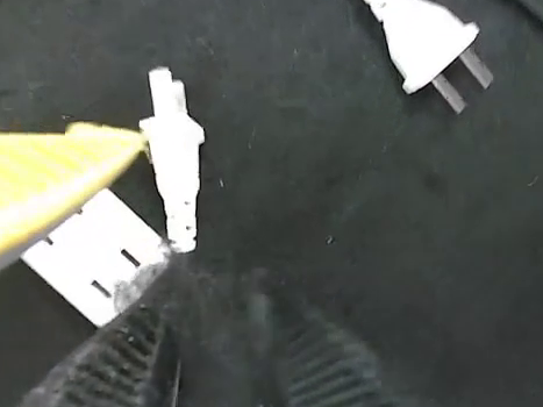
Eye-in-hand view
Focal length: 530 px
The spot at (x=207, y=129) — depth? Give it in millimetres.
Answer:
about 170 mm
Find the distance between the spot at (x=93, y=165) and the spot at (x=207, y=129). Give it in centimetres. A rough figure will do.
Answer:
about 9 cm
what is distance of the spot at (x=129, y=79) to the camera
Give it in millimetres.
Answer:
about 167 mm
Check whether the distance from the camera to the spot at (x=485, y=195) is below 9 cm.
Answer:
no
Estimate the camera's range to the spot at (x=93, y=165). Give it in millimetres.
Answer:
about 86 mm
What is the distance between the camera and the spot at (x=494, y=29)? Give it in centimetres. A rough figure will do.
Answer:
about 18 cm
